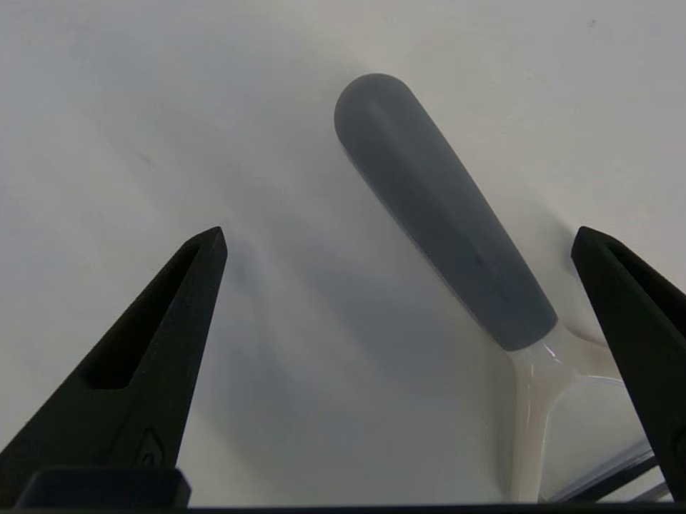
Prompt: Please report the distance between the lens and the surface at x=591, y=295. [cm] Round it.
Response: 11

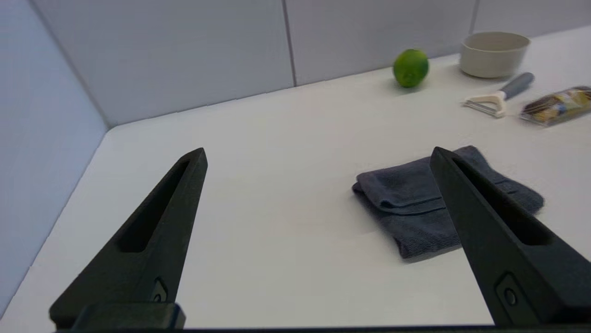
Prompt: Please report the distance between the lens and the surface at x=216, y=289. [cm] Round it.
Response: 31

